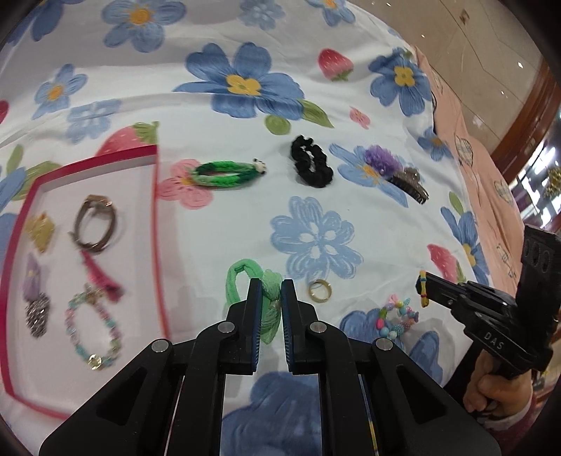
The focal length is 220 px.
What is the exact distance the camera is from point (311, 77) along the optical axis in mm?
461

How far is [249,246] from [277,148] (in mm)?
170

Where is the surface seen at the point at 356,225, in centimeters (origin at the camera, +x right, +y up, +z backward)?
(11.2, 0.8, -26.6)

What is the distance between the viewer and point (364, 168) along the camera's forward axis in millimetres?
357

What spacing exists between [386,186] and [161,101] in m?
0.418

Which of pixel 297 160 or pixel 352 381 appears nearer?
pixel 352 381

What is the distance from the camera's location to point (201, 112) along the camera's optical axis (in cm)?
31.0

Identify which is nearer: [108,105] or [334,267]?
[334,267]

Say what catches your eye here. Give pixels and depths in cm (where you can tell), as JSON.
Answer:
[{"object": "bead string", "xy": [394, 317]}, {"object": "light green hair tie", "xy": [242, 281]}, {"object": "flowered bed cover", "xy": [217, 253], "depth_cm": 19.9}, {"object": "brown bracelet", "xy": [97, 224]}, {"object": "beaded bracelet", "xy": [92, 333]}, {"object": "black scrunchie", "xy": [310, 164], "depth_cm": 28.7}]

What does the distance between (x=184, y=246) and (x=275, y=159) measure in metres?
0.174

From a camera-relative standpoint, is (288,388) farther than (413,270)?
No

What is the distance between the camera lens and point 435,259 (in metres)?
0.267

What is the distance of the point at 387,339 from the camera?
0.067m

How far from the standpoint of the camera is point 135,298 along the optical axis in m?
0.153

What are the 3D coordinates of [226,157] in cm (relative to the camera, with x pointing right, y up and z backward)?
(-5.8, 9.7, -27.2)

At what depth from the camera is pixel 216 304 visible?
17.1cm

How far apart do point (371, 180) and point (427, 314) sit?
0.231 metres

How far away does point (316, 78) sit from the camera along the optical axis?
0.465 meters
